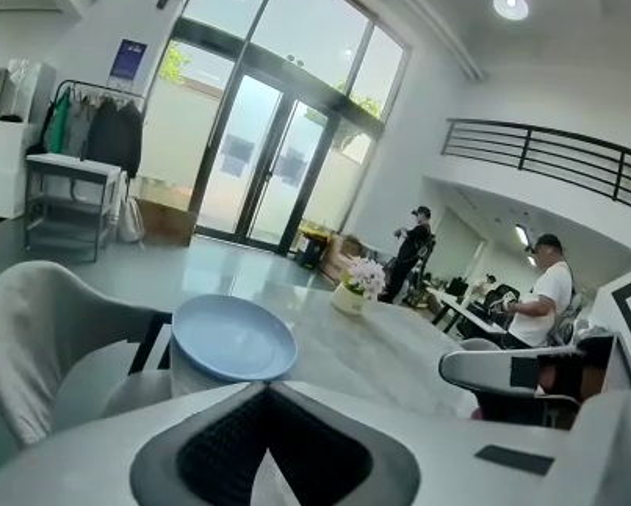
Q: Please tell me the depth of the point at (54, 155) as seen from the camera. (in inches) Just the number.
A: 45.5
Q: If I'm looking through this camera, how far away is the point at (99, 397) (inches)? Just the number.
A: 24.5
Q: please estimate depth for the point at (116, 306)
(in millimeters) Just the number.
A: 422
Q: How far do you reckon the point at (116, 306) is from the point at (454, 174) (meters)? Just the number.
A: 4.941
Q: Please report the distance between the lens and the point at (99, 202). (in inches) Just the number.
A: 58.3
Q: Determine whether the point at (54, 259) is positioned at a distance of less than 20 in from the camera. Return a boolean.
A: False
